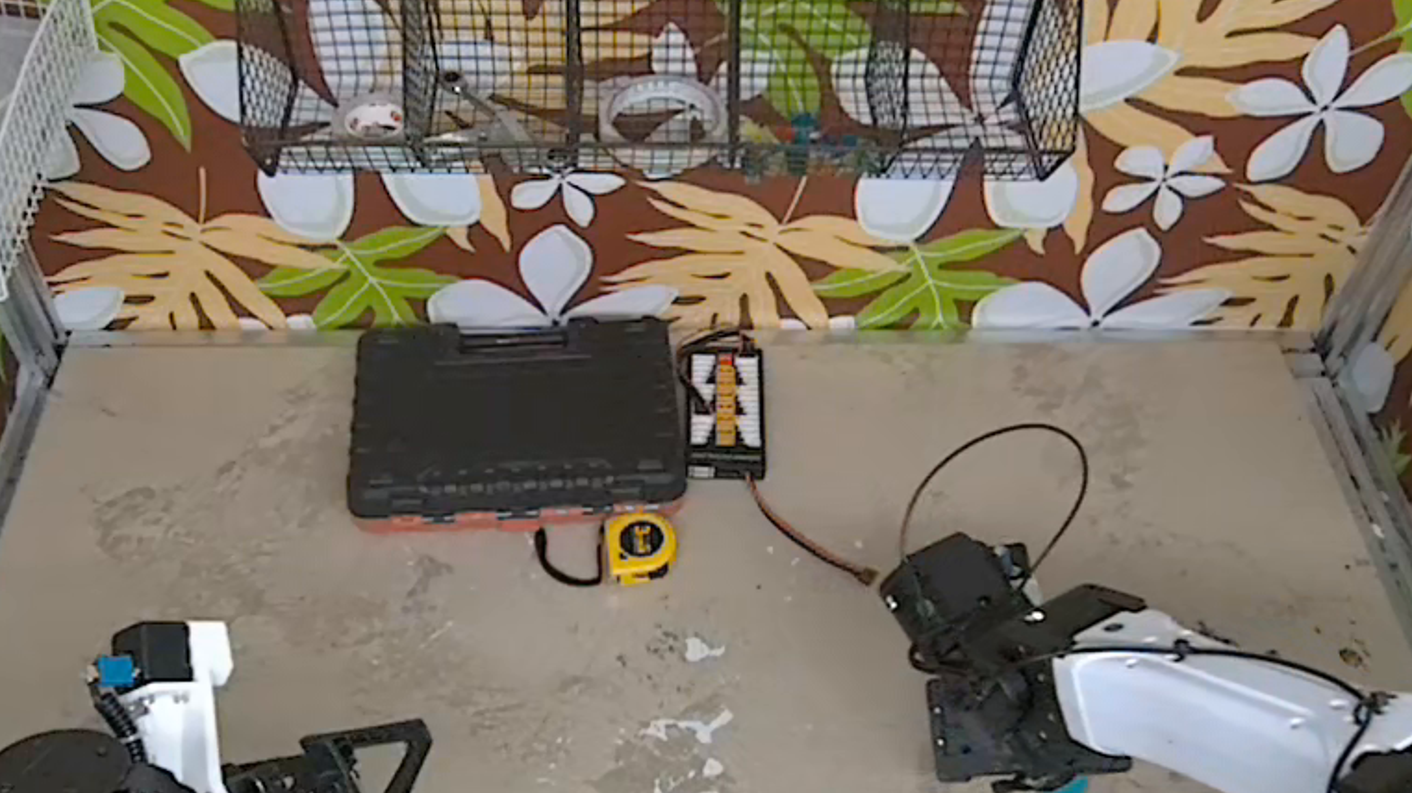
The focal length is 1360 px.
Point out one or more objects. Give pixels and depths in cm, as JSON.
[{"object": "yellow tape measure", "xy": [642, 543], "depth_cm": 105.8}, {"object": "black tool case", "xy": [519, 419], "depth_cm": 113.3}, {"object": "black battery holder box", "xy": [725, 388], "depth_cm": 116.8}, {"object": "black wire basket", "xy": [857, 25], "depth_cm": 98.2}]
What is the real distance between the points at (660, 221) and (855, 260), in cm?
17.9
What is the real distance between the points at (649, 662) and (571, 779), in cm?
11.0
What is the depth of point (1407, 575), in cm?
111.1
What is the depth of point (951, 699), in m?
0.87
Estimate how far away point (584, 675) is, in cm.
101.2
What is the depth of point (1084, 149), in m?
1.11
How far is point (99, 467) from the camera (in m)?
1.15
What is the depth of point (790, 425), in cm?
117.1
